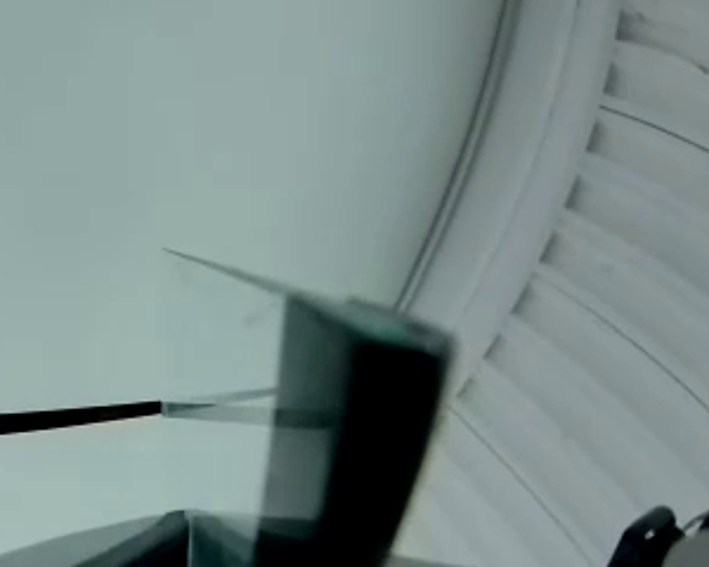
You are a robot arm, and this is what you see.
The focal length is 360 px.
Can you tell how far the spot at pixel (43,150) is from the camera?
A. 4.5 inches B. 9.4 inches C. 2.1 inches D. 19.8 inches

D. 19.8 inches

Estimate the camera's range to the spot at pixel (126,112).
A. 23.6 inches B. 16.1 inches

A. 23.6 inches

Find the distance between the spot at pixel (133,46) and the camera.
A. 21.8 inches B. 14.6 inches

A. 21.8 inches

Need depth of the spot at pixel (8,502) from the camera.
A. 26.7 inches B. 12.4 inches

A. 26.7 inches

